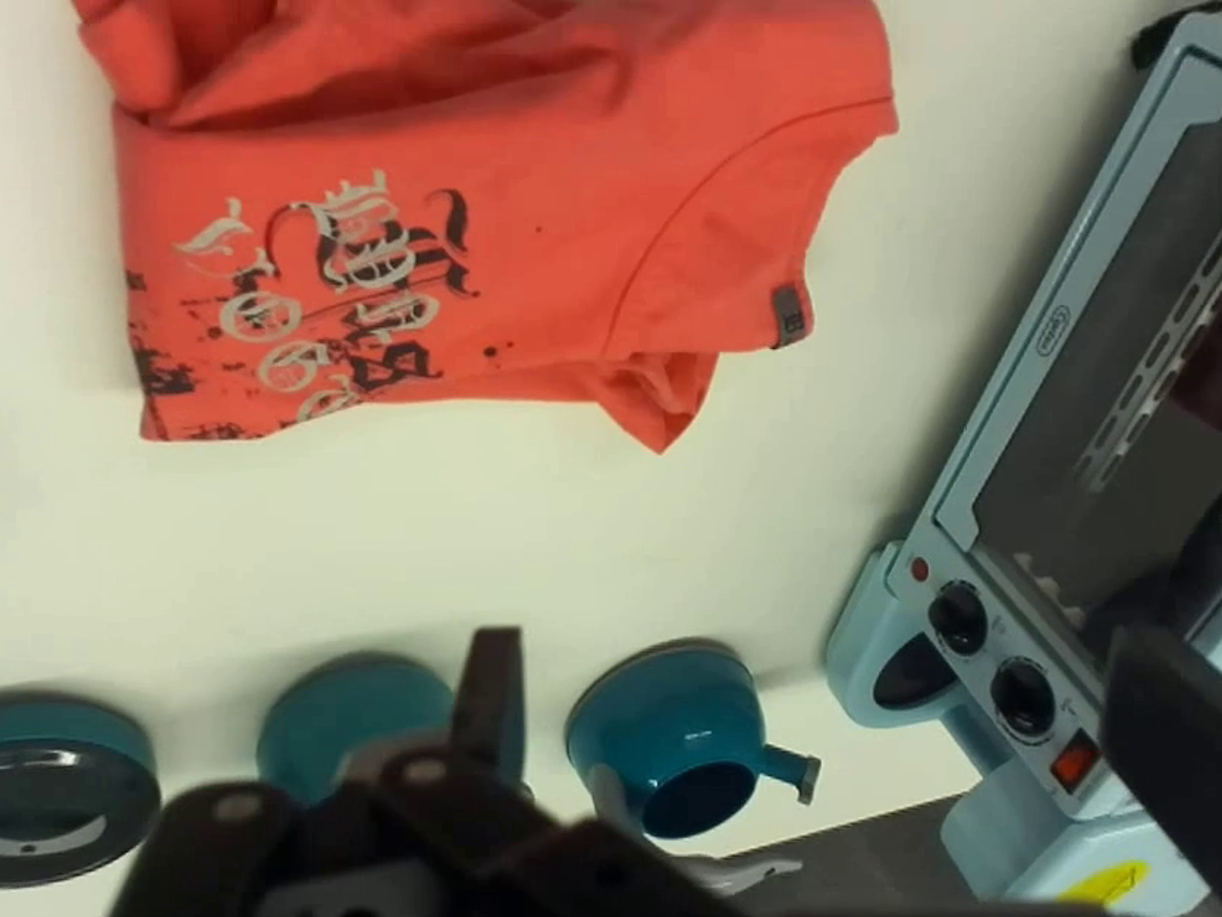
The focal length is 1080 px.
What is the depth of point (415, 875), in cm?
11.1
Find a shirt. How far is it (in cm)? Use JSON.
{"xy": [537, 220], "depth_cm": 37.1}
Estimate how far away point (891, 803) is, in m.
0.90
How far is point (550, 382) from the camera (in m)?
0.46
